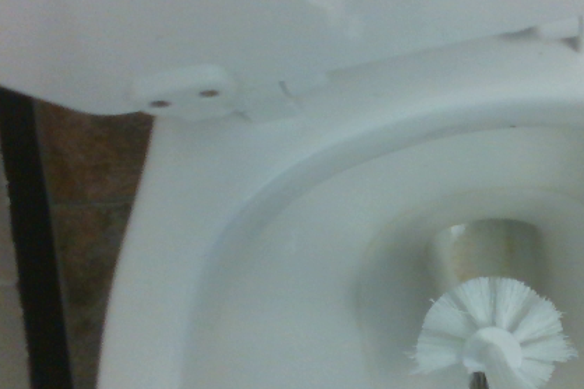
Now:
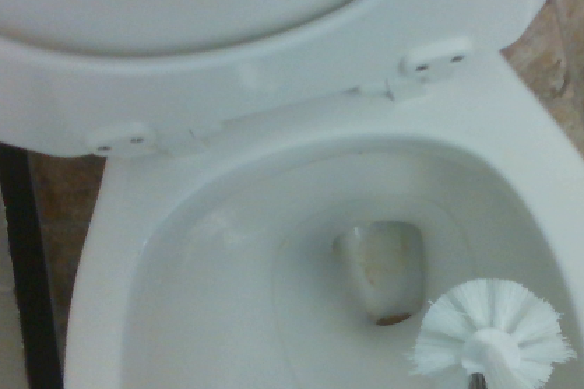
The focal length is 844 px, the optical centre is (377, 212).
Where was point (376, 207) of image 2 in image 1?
[488, 201]
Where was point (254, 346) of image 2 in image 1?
[332, 378]
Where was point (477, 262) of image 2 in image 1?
out of view
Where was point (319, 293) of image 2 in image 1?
[406, 307]
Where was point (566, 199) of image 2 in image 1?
out of view
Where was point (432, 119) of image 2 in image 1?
out of view
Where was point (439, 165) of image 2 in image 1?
out of view
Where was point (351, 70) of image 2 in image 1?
out of view
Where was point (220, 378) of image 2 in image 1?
out of view
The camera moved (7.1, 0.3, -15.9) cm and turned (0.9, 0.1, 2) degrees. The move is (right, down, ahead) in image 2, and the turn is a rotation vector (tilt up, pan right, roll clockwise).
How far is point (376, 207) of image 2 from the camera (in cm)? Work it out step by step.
Match in image 1: (488, 201)
Lens distortion: small
With the camera's turn undone = (488, 201) rotated by (-0.9, -0.1, -2) degrees = (486, 210)
Disparity in x = 486 − 376 = 110 px
Pixels from centre = 486 − 377 = 109 px
Depth = (focal length × move right − pixels from centre × move ahead) ÷ disparity = (844 × 7.1 − 109 × (-15.9)) ÷ 110 = (5992.4 − (-1733.1)) ÷ 110 = 7725.5 ÷ 110 = 70.2 cm
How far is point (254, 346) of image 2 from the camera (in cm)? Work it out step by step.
Match in image 1: (332, 378)
Lens distortion: small
With the camera's turn undone = (332, 378) rotated by (-0.9, -0.1, -2) degrees = (336, 393)
Disparity in x = 336 − 254 = 82 px
Pixels from centre = 336 − 377 = -41 px
Depth = (focal length × move right − pixels from centre × move ahead) ÷ disparity = (844 × 7.1 − (-41) × (-15.9)) ÷ 82 = (5992.4 − 651.9) ÷ 82 = 5340.5 ÷ 82 = 65.1 cm
